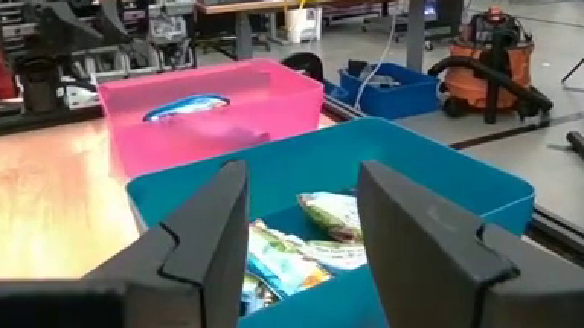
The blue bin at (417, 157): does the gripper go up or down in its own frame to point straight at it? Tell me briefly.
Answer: Go down.
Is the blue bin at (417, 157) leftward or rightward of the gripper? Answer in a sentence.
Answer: The side of the gripper that the blue bin at (417, 157) is on is the right.
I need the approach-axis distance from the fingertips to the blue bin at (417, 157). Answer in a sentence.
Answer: The axial distance from the jaws to the blue bin at (417, 157) is 28 cm.
